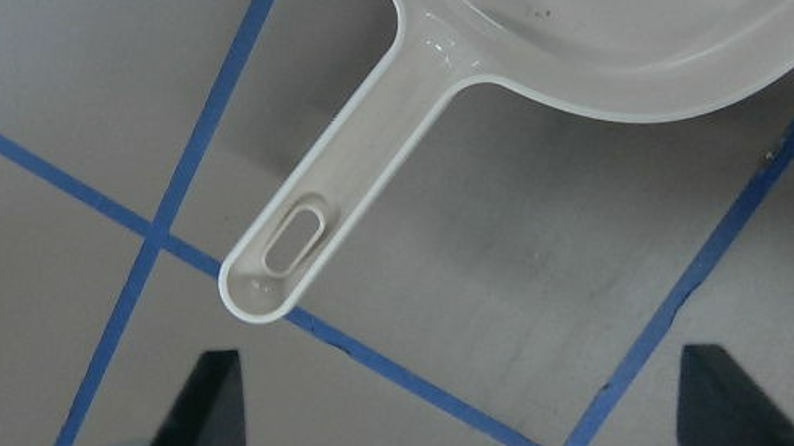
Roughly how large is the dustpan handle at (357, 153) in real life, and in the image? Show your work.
True span ≈ 13.7 cm
Edges: (232, 312), (454, 32)
Span in the image = √((454 − 232)² + (312 − 32)²) = 357 px
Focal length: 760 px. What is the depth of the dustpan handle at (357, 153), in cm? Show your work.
Distance = focal length × true span ÷ span in the image = 760 × 13.7 ÷ 357 = 29.2 cm
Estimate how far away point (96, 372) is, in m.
0.412
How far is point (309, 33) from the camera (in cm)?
34.9
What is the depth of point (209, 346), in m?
0.397
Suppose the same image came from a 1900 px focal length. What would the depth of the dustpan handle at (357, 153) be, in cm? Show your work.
Distance = focal length × true span ÷ span in the image = 1900 × 13.7 ÷ 357 = 72.9 cm
